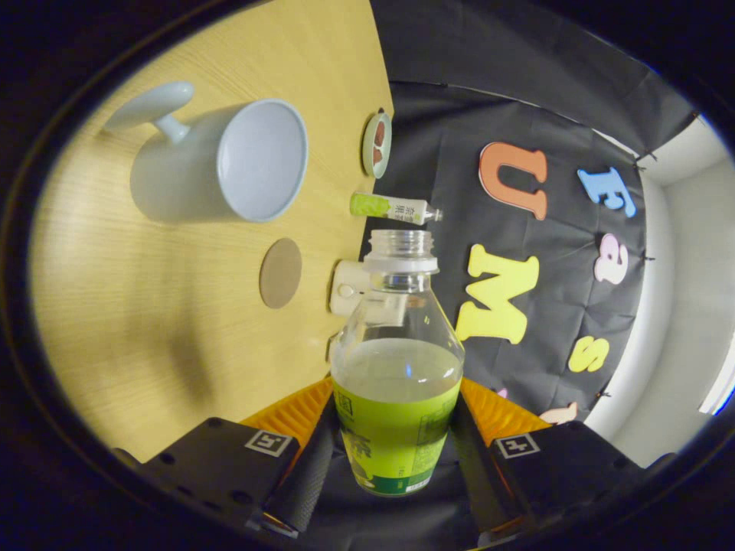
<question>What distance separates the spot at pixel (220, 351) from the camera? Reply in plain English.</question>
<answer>The depth is 235 millimeters.</answer>
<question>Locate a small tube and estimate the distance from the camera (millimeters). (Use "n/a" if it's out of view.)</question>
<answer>(393, 207), 507 millimeters</answer>
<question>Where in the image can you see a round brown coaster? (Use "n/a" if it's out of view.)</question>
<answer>(280, 272)</answer>
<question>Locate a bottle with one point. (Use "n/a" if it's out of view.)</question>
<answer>(396, 367)</answer>
